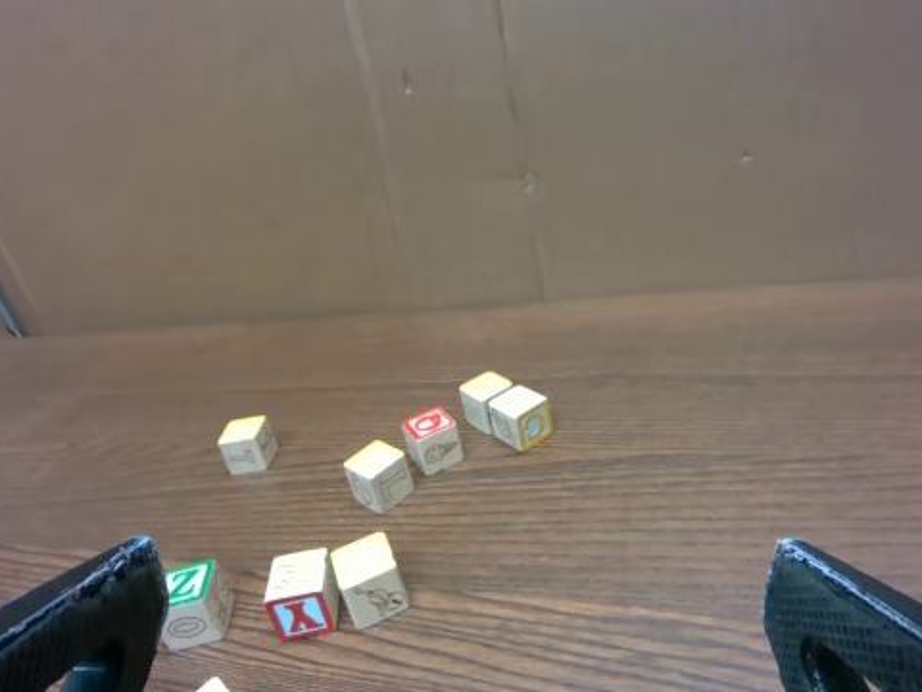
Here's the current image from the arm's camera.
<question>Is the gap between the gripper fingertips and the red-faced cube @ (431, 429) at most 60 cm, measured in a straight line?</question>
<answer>Yes</answer>
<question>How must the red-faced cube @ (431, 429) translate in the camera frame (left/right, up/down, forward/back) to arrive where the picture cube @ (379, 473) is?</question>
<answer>3.1 cm to the left; 2.3 cm down; 3.1 cm back</answer>
